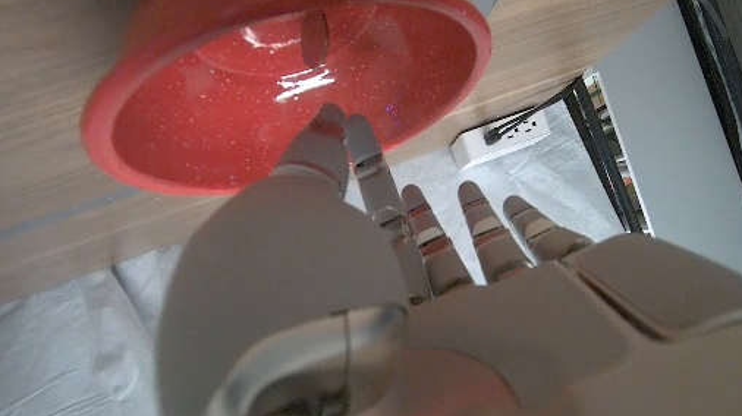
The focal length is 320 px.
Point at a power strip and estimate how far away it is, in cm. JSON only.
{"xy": [474, 153], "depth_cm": 51.9}
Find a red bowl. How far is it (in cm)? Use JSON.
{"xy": [207, 72], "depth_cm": 16.8}
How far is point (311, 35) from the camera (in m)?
0.17
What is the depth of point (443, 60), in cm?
17.0
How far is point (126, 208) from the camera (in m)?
0.31
